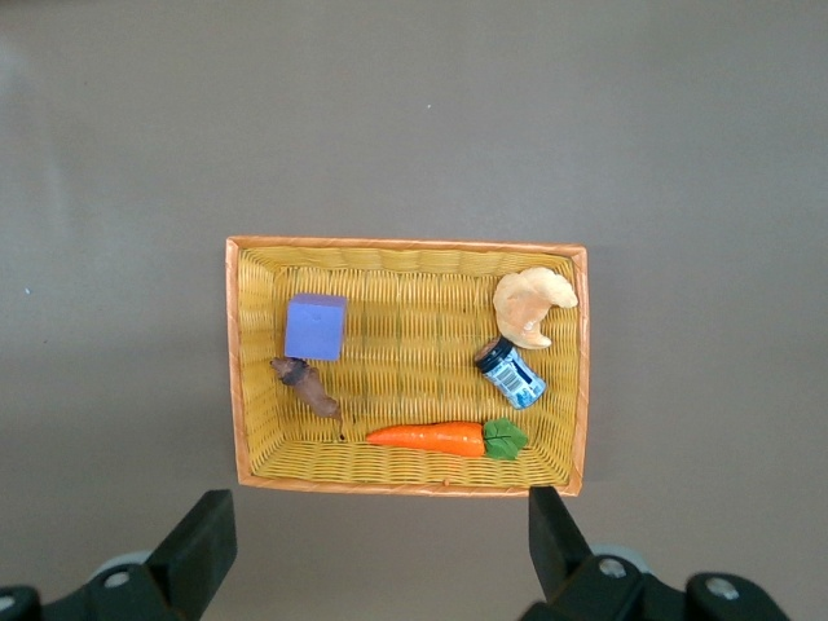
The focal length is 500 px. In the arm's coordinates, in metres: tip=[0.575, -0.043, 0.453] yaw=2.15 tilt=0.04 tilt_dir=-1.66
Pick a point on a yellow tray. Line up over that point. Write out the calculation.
Yellow tray: pixel (421, 313)
Where the gripper would land: (416, 328)
Gap right in the picture ≈ 0.006 m
Gap up in the picture ≈ 0.018 m
Picture right, in the arm's axes = (cos(yaw), sin(yaw)) = (cos(2.15), sin(2.15)) = (-0.547, 0.837)
Picture up, in the arm's axes = (-sin(yaw), cos(yaw)) = (-0.837, -0.547)
Move = gap right × picture right + gap up × picture up = 0.006 × (-0.547, 0.837) + 0.018 × (-0.837, -0.547) = (-0.018, -0.005) m
Goal = tip + move = (0.575, -0.043) + (-0.018, -0.005) = (0.557, -0.048) m
Length of the move = √((-0.018)² + (-0.005)²) = 0.019 m
Already lined up (within 0.02 m)? 0.019 < 0.02, so yes
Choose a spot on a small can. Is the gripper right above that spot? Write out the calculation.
Small can: pixel (498, 359)
Where the gripper would land: (416, 328)
Gap right in the picture ≈ 0.094 m
Gap up in the picture ≈ -0.030 m
Picture right, in the arm's axes = (cos(yaw), sin(yaw)) = (cos(2.15), sin(2.15)) = (-0.547, 0.837)
Picture up, in the arm's axes = (-sin(yaw), cos(yaw)) = (-0.837, -0.547)
Move = gap right × picture right + gap up × picture up = 0.094 × (-0.547, 0.837) + (-0.030) × (-0.837, -0.547) = (-0.026, 0.095) m
Goal = tip + move = (0.575, -0.043) + (-0.026, 0.095) = (0.549, 0.052) m
Length of the move = √((-0.026)² + 0.095²) = 0.098 m
Lined up (within 0.02 m)? 0.098 ≥ 0.02, so no
